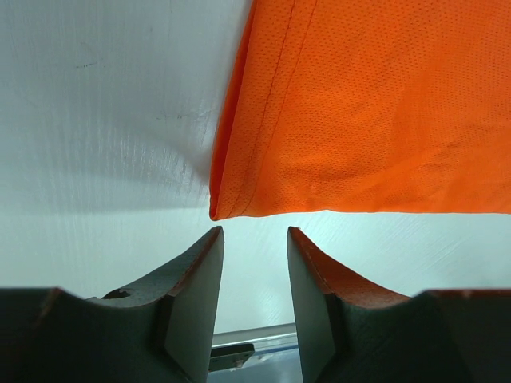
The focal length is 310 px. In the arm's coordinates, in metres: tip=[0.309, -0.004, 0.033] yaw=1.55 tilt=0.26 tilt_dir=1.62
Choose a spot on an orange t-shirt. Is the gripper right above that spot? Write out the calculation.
Orange t-shirt: pixel (366, 105)
Where the gripper would land: (240, 214)
Gap right in the image ≈ 0.058 m
Gap up in the image ≈ 0.051 m
Image right, in the arm's axes = (cos(yaw), sin(yaw)) = (cos(1.55), sin(1.55)) = (0.021, 1.000)
Image up, in the arm's axes = (-sin(yaw), cos(yaw)) = (-1.000, 0.021)
Move = gap right × image right + gap up × image up = 0.058 × (0.021, 1.000) + 0.051 × (-1.000, 0.021) = (-0.050, 0.059) m
Goal = tip + move = (0.309, -0.004) + (-0.050, 0.059) = (0.259, 0.055) m
Length of the move = √((-0.050)² + 0.059²) = 0.077 m
Lined up (within 0.02 m)? 0.077 ≥ 0.02, so no
